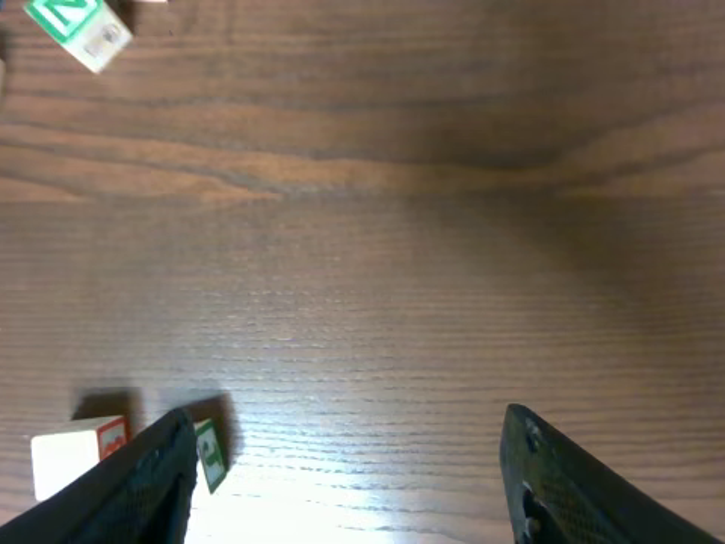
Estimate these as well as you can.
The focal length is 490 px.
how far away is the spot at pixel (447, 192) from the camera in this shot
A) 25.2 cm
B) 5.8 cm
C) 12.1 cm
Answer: A)
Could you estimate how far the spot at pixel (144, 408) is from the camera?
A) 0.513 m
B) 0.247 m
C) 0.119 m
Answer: B)
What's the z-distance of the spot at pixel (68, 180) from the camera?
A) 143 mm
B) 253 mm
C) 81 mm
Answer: B)
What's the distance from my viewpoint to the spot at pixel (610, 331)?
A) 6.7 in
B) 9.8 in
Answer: B)
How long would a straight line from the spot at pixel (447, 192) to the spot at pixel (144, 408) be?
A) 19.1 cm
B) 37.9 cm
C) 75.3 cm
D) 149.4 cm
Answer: A)
